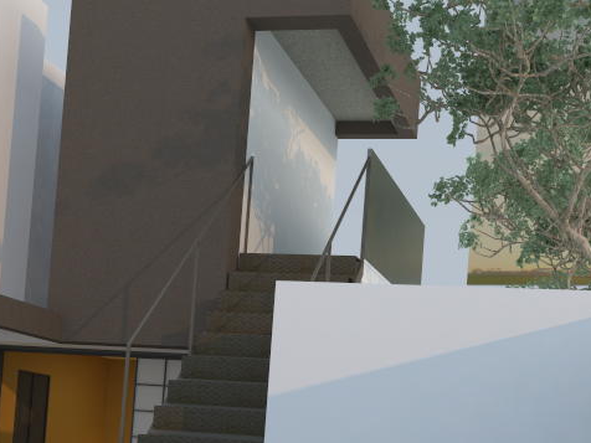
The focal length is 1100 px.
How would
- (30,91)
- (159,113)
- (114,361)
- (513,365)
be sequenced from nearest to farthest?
(513,365) → (159,113) → (30,91) → (114,361)

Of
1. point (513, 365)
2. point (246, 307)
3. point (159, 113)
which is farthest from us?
point (159, 113)

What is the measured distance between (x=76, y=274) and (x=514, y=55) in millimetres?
4474

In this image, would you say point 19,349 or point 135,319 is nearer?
point 135,319

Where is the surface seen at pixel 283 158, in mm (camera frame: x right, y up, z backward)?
(-118, 637, -11701)

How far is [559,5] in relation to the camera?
27.0 ft

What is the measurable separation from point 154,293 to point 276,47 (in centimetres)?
290

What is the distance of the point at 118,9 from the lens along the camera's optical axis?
428 inches

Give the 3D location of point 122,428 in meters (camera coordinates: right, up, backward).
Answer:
(-1.25, -1.48, -7.83)

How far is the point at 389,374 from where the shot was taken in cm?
724

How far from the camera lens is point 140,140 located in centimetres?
1052

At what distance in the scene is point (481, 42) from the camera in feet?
30.4

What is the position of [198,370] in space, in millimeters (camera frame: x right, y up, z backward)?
(-792, -1198, -8853)

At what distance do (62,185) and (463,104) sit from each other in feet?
12.6

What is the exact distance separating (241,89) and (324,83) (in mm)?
2313

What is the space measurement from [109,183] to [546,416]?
5.17m

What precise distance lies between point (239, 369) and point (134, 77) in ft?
10.8

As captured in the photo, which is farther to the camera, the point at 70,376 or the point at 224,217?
the point at 70,376

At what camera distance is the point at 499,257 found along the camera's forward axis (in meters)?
21.7

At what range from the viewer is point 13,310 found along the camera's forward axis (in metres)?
9.53

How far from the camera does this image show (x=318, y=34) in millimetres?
11191

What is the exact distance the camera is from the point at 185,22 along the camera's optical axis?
10656 mm
